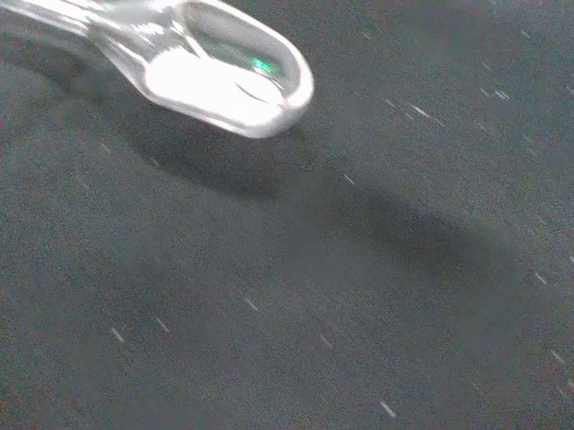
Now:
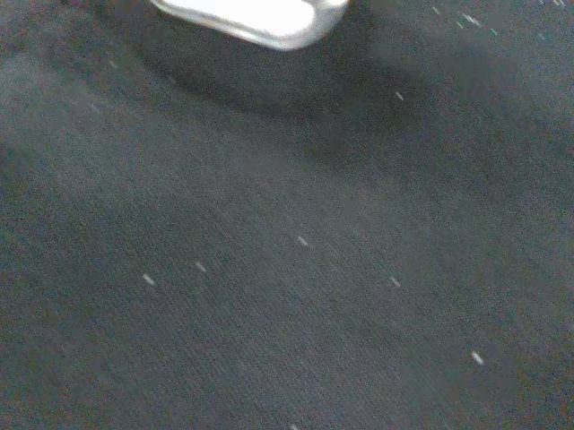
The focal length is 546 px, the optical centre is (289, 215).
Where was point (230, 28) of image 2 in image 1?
[207, 117]
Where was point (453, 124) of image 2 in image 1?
[395, 205]
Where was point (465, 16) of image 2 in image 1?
[416, 108]
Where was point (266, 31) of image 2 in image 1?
[239, 122]
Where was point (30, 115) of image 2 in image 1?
[29, 191]
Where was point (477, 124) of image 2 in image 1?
[416, 205]
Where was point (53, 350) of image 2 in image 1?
[32, 396]
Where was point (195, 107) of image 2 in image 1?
[171, 186]
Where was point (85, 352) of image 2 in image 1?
[59, 398]
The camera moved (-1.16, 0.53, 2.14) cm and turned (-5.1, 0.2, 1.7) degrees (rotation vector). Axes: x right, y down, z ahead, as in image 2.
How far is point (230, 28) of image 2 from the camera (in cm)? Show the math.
Match in image 1: (207, 117)
Lens distortion: small
Corrected for the turn = (207, 117) rotated by (5.1, -0.2, -1.7) degrees = (200, 68)
Disparity in y = 68 - 28 = 40 px
Pixels from centre = 68 - 215 = -147 px
Depth = (focal length · move down - pixels from centre · move ahead) / disparity = (546 · 0.53 - (-147) · 2.14) / 40 = (289.38 - (-314.58)) / 40 = 603.96 / 40 = 15.1 cm
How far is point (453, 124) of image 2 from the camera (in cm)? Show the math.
Match in image 1: (395, 205)
Lens distortion: small
Corrected for the turn = (395, 205) rotated by (5.1, -0.2, -1.7) degrees = (393, 153)
Disparity in x = 393 - 453 = -60 px
Pixels from centre = 393 - 289 = 104 px
Depth = (focal length · move right - pixels from centre · move ahead) / disparity = (546 · (-1.16) - 104 · 2.14) / (-60) = (-633.36 - 222.56) / (-60) = -855.92 / (-60) = 14.3 cm
